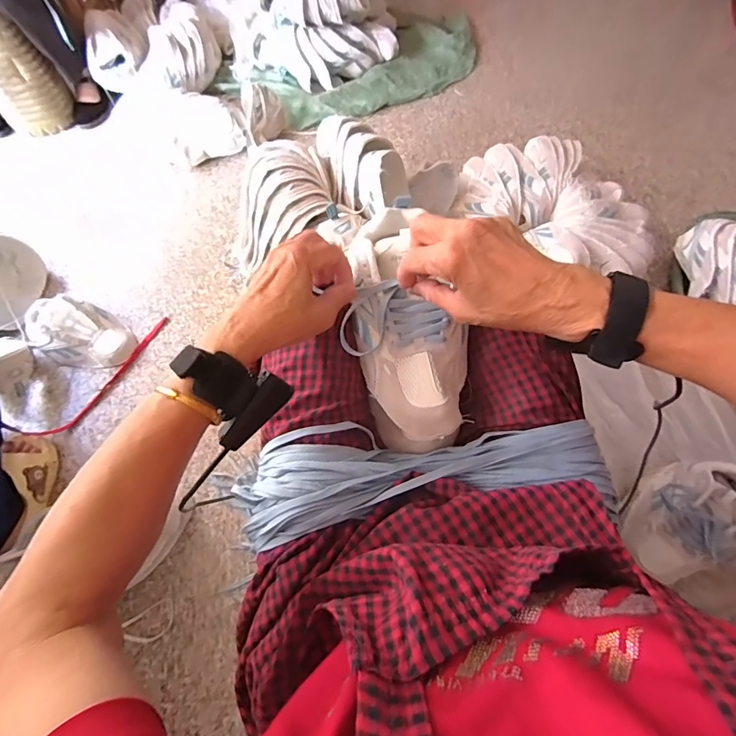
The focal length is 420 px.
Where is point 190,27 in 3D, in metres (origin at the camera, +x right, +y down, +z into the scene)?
(-0.509, -0.974, 1.205)

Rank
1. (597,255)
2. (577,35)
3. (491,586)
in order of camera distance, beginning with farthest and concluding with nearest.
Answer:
(577,35), (597,255), (491,586)

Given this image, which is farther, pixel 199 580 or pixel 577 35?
pixel 577 35

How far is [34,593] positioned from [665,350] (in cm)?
40.5

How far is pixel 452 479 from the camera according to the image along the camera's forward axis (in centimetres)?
38.1

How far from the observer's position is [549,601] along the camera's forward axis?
0.253 metres

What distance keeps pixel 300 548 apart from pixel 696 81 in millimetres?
1680

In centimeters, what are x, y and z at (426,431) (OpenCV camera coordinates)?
(5.5, 6.0, 39.9)

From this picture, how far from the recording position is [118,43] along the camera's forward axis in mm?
1166

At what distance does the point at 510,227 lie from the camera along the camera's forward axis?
32.4 centimetres

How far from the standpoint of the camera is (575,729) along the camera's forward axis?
177 millimetres

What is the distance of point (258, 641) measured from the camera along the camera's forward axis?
36.3 cm

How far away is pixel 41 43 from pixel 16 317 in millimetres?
751

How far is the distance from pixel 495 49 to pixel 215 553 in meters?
1.689

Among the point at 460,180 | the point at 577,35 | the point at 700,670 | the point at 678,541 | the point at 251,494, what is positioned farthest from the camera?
the point at 577,35

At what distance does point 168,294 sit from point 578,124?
1.224 metres

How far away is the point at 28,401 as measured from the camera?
89.8 cm

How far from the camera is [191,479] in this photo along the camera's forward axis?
0.806 m

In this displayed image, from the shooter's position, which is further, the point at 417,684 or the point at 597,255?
the point at 597,255

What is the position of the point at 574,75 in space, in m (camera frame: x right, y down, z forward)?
(0.639, -0.905, 1.302)

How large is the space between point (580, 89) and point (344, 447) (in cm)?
142.5

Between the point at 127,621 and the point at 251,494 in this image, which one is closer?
the point at 251,494

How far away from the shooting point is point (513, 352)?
0.422m
